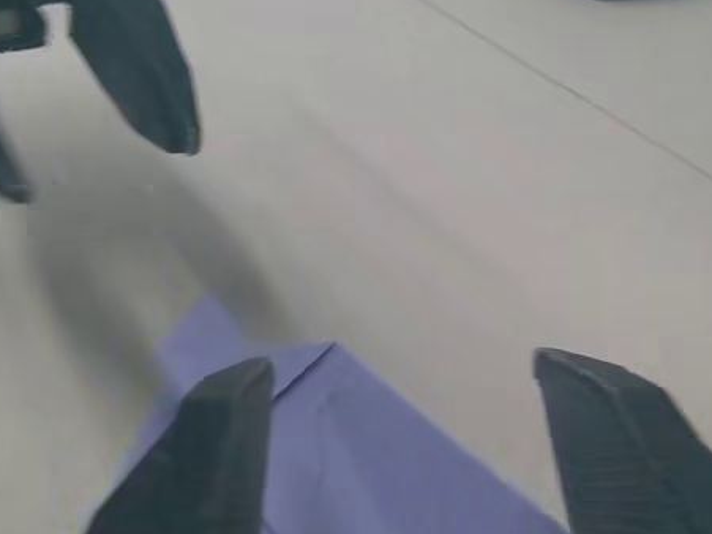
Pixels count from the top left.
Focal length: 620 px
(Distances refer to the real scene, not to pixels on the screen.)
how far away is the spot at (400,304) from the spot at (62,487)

about 10.9 cm

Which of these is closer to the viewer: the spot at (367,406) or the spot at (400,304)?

the spot at (367,406)

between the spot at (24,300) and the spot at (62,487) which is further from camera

the spot at (24,300)

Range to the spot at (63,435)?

about 16.2 cm

